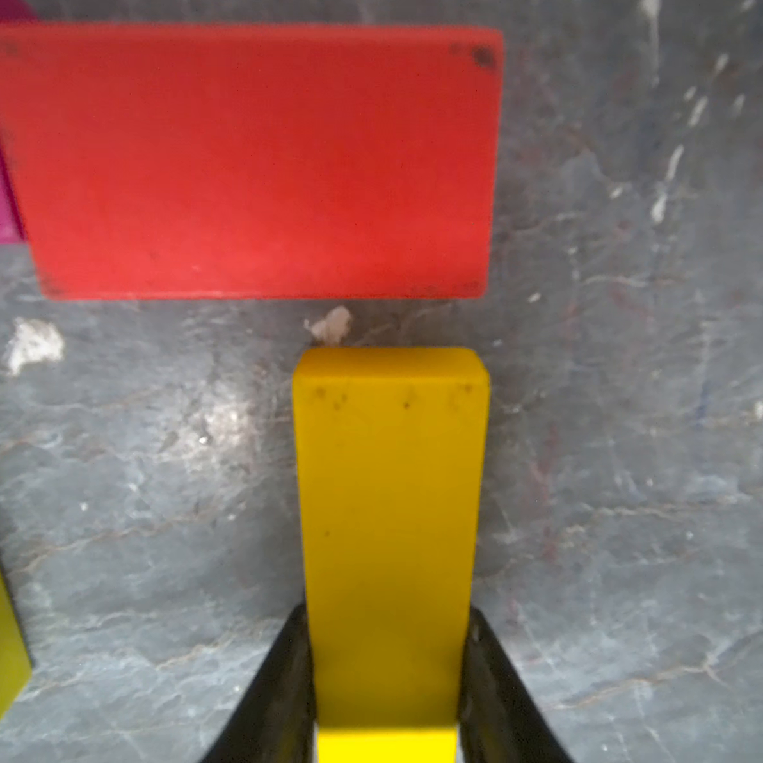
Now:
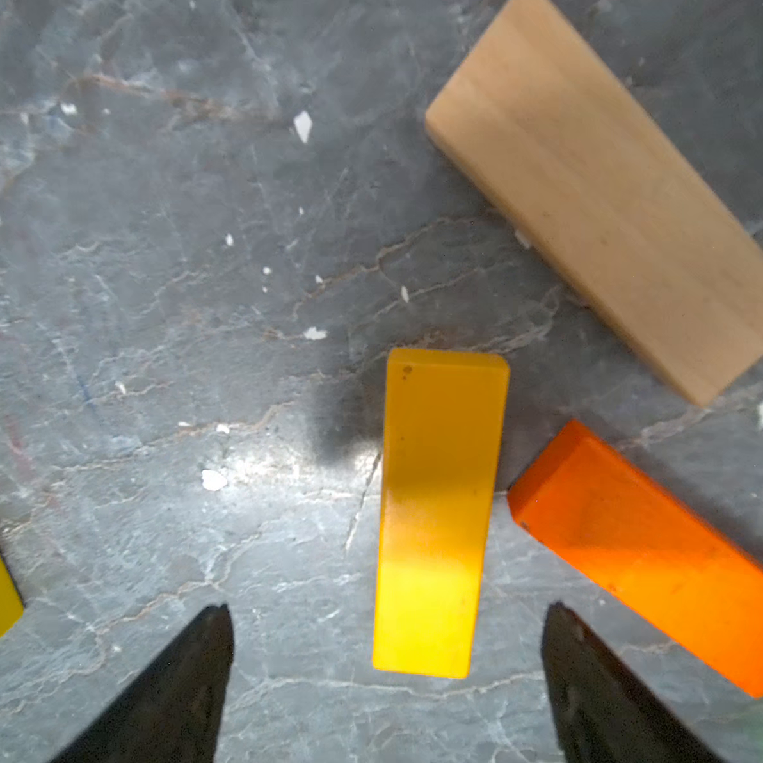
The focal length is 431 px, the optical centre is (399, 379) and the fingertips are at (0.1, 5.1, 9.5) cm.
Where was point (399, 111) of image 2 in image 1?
out of view
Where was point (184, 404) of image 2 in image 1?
out of view
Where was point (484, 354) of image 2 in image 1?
out of view
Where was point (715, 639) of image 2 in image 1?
out of view
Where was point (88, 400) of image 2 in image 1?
[699, 419]
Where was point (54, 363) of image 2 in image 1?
[681, 356]
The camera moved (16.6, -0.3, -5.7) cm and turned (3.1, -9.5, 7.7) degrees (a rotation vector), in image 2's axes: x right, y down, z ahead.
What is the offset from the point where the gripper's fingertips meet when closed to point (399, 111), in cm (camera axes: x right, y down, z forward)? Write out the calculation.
Match in image 1: out of view, so can't triangulate
Depth ≈ 10.2 cm
Right of the camera ≈ 0.0 cm
Down from the camera ≈ -5.9 cm
From the fingertips = (right, down, depth) - fingertips = (0.0, -5.9, 10.2) - (0.1, 5.1, 9.5) = (-0.1, -11.0, 0.7) cm
Is that point where the fingertips would close? no
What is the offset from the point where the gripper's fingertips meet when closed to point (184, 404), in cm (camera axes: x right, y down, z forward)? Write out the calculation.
Match in image 1: out of view, so can't triangulate
Depth ≈ 12.8 cm
Right of the camera = (x - centre x) · depth / focal length = (184 - 399) · 12.8 / 431 = -6.4 cm
Down from the camera = (y - centre y) · depth / focal length = (404 - 379) · 12.8 / 431 = 0.7 cm
From the fingertips = (right, down, depth) - fingertips = (-6.4, 0.7, 12.8) - (0.1, 5.1, 9.5) = (-6.5, -4.4, 3.3) cm
Is that point where the fingertips would close? no
